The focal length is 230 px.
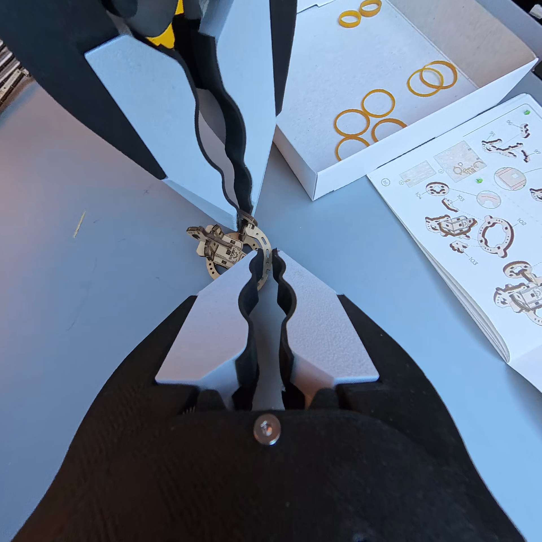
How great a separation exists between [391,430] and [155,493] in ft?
0.159

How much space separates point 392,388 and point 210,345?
0.054 meters

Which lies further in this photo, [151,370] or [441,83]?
[441,83]

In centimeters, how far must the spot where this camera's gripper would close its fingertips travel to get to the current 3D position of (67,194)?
18.7

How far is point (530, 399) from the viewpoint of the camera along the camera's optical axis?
13.5 cm

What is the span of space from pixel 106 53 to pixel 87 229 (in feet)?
0.538

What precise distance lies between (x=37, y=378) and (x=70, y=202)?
0.455 ft

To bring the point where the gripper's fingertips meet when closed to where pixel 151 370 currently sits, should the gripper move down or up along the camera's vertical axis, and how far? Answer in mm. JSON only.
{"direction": "down", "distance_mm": 42}

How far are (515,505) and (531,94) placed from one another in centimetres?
28.4

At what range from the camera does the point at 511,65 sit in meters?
0.163

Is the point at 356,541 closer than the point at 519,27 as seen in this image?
Yes

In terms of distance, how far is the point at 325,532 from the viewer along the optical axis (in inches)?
1.48

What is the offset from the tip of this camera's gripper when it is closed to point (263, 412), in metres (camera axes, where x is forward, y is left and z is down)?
(-0.100, 0.000, 0.046)

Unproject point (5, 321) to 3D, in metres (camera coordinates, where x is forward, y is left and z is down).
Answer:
(0.174, 0.203, 0.039)

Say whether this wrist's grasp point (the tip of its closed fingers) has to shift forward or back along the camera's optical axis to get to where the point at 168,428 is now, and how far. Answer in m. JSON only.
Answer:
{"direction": "back", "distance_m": 0.103}

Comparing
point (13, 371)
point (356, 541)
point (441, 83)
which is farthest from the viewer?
point (441, 83)

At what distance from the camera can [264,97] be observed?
99 millimetres

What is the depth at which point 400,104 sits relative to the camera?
0.189m

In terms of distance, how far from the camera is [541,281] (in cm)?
14.0

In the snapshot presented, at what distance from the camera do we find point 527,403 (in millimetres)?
135

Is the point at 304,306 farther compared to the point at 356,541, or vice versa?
the point at 304,306

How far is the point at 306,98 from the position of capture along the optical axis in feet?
0.652

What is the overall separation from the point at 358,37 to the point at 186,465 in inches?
12.50

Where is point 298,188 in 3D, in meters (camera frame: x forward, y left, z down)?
(0.180, -0.022, -0.066)

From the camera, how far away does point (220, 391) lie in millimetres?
69

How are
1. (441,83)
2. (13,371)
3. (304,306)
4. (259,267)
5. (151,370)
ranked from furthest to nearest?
(441,83) > (13,371) > (259,267) > (304,306) > (151,370)

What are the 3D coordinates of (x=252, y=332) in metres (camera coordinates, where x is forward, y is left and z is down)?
(0.079, 0.006, 0.021)
